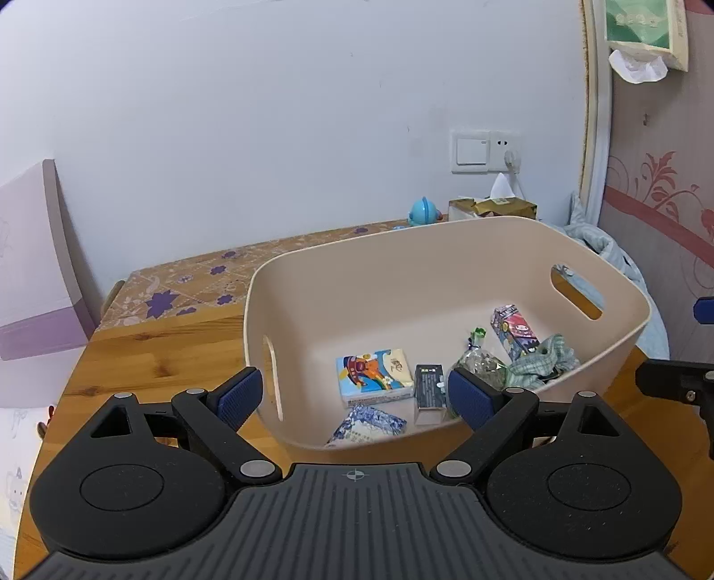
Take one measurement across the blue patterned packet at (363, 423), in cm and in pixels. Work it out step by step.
Physical size ≈ 5.2 cm
Endpoints: (338, 426), (404, 419)
Apparent size = √((404 − 338)² + (426 − 419)²) = 66 px
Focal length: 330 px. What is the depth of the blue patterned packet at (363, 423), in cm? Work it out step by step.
Depth = focal length × physical size / apparent size = 330 × 5.2 / 66 = 26.0 cm
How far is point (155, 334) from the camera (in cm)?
40.1
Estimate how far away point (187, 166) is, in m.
0.51
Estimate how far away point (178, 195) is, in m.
0.53
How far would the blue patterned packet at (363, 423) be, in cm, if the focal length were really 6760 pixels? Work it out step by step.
Depth = focal length × physical size / apparent size = 6760 × 5.2 / 66 = 532.6 cm
